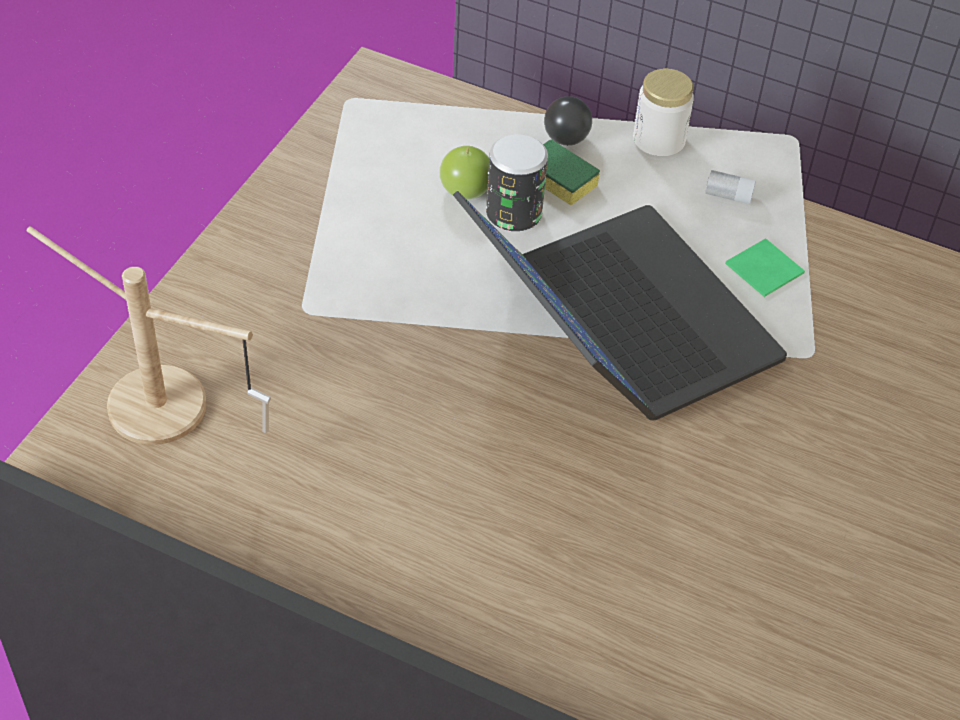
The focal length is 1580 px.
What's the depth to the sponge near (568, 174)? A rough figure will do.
209 centimeters

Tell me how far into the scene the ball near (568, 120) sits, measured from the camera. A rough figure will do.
212 centimeters

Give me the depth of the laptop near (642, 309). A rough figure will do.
196 centimeters

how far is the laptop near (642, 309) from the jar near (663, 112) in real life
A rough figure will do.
30 centimeters

